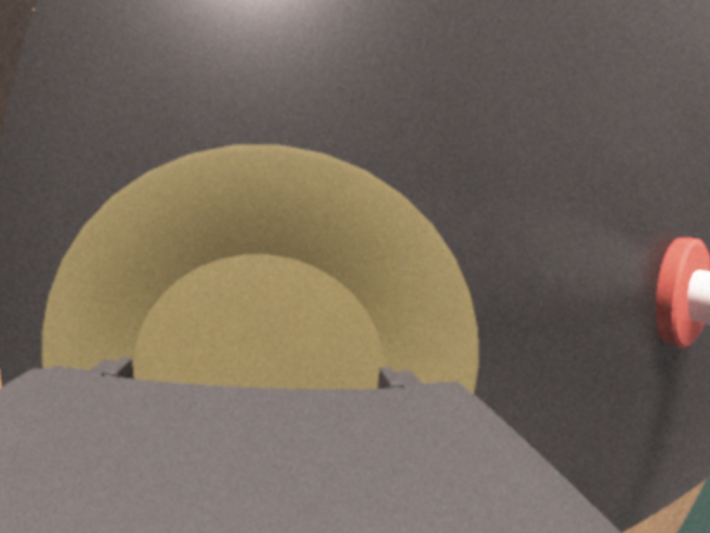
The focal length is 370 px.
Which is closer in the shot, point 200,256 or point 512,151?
point 200,256

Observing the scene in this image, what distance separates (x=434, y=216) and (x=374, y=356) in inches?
2.91

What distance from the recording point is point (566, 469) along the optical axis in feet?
0.740

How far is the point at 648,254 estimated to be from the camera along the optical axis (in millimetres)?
224

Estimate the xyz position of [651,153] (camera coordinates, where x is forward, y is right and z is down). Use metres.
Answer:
(0.220, 0.240, -0.090)

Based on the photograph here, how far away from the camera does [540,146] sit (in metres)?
0.191

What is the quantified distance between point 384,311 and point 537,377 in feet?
0.383

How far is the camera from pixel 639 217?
0.219 meters

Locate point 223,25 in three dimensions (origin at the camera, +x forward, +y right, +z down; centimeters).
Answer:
(14.6, -5.8, -12.0)

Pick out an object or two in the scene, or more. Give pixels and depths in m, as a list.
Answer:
- plate (262, 278): 0.158 m

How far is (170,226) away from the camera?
14.0 cm

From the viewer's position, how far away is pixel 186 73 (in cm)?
14.5

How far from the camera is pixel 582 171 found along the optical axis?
0.200 metres

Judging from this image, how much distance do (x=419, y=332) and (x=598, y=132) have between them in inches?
7.28

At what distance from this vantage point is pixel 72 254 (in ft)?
0.410

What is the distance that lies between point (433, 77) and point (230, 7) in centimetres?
10.8
